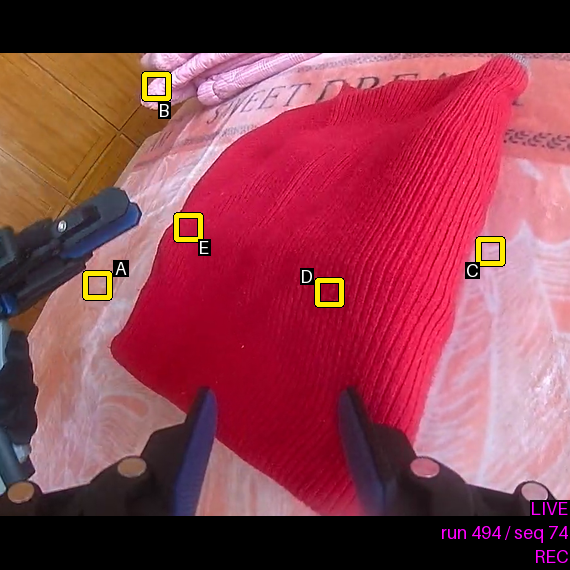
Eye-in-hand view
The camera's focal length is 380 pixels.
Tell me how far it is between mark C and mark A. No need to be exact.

They're about 43 cm apart.

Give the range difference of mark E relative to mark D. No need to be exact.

Around 10 cm deeper.

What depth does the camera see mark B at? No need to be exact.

Roughly 47 cm.

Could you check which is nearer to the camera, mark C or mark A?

Mark C is closer.

